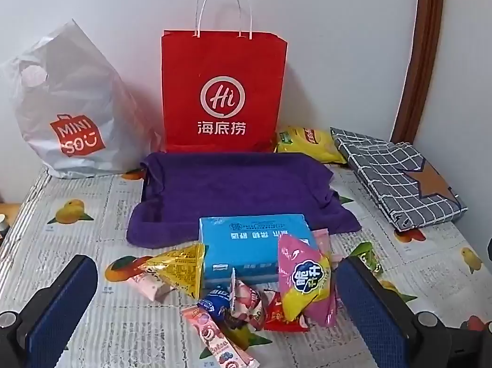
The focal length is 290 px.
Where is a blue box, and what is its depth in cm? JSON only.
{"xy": [241, 242], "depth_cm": 36.3}
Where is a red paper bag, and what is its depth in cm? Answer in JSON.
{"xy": [220, 77], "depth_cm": 51.1}
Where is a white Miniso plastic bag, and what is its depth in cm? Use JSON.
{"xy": [77, 113], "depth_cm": 45.5}
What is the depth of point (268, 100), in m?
0.54
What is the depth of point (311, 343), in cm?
29.6
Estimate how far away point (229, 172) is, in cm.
59.2
